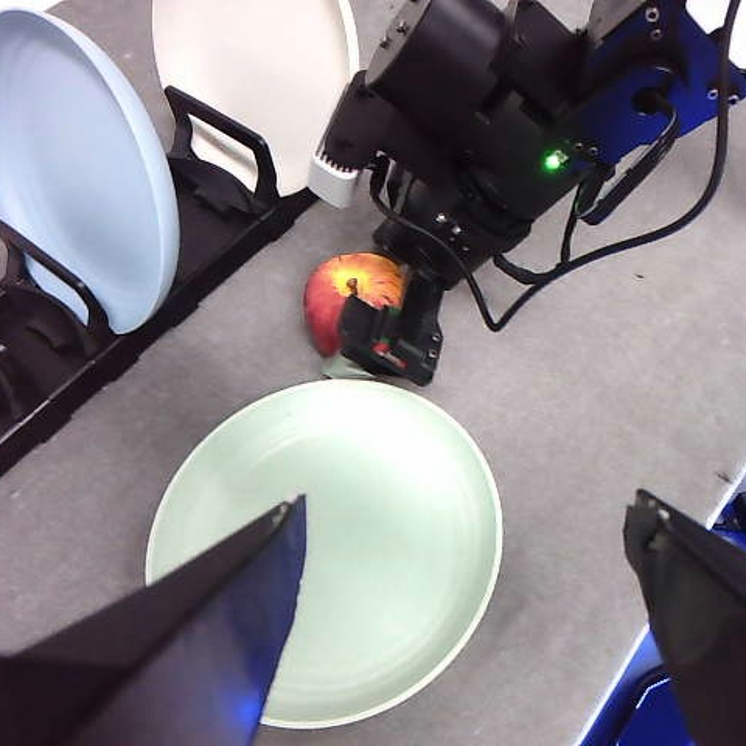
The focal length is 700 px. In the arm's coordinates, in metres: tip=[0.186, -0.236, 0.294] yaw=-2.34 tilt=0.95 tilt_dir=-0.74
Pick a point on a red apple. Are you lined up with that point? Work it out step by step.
Red apple: pixel (344, 291)
Where the gripper would land if lowered vertically: (495, 733)
Error right in the image ~ -0.087 m
Error up in the image ~ 0.242 m
Image right, in the arm's axes = (cos(yaw), sin(yaw)) = (cos(-2.34), sin(-2.34)) = (-0.696, -0.718)
Image up, in the arm's axes = (-sin(yaw), cos(yaw)) = (0.718, -0.696)
Move = error right * image right + error up * image up = -0.087 * (-0.696, -0.718) + 0.242 * (0.718, -0.696) = (0.234, -0.106) m
Goal = tip + move = (0.186, -0.236) + (0.234, -0.106) = (0.420, -0.342) m
Length of the move = sqrt(0.234**2 + (-0.106)**2) = 0.257 m
Lined up (within 0.02 m)? 0.257 >= 0.02, so no
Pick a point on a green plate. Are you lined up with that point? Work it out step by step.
Green plate: pixel (331, 574)
Where the gripper would land if lowered vertically: (495, 733)
Error right in the image ~ -0.092 m
Error up in the image ~ 0.082 m
Image right, in the arm's axes = (cos(yaw), sin(yaw)) = (cos(-2.34), sin(-2.34)) = (-0.696, -0.718)
Image up, in the arm's axes = (-sin(yaw), cos(yaw)) = (0.718, -0.696)
Move = error right * image right + error up * image up = -0.092 * (-0.696, -0.718) + 0.082 * (0.718, -0.696) = (0.123, 0.009) m
Goal = tip + move = (0.186, -0.236) + (0.123, 0.009) = (0.309, -0.227) m
Length of the move = sqrt(0.123**2 + 0.009**2) = 0.123 m
Lined up (within 0.02 m)? 0.123 >= 0.02, so no
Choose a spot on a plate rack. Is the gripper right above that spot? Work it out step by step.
Plate rack: pixel (53, 373)
Where the gripper would land if lowered vertically: (495, 733)
Error right in the image ~ -0.291 m
Error up in the image ~ 0.220 m
Image right, in the arm's axes = (cos(yaw), sin(yaw)) = (cos(-2.34), sin(-2.34)) = (-0.696, -0.718)
Image up, in the arm's axes = (-sin(yaw), cos(yaw)) = (0.718, -0.696)
Move = error right * image right + error up * image up = -0.291 * (-0.696, -0.718) + 0.220 * (0.718, -0.696) = (0.360, 0.056) m
Goal = tip + move = (0.186, -0.236) + (0.360, 0.056) = (0.546, -0.180) m
Length of the move = sqrt(0.360**2 + 0.056**2) = 0.364 m
Lined up (within 0.02 m)? 0.364 >= 0.02, so no
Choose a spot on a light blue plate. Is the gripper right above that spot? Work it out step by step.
Light blue plate: pixel (75, 171)
Where the gripper would land if lowered vertically: (495, 733)
Error right in the image ~ -0.263 m
Error up in the image ~ 0.320 m
Image right, in the arm's axes = (cos(yaw), sin(yaw)) = (cos(-2.34), sin(-2.34)) = (-0.696, -0.718)
Image up, in the arm's axes = (-sin(yaw), cos(yaw)) = (0.718, -0.696)
Move = error right * image right + error up * image up = -0.263 * (-0.696, -0.718) + 0.320 * (0.718, -0.696) = (0.413, -0.034) m
Goal = tip + move = (0.186, -0.236) + (0.413, -0.034) = (0.599, -0.270) m
Length of the move = sqrt(0.413**2 + (-0.034)**2) = 0.414 m
Lined up (within 0.02 m)? 0.414 >= 0.02, so no
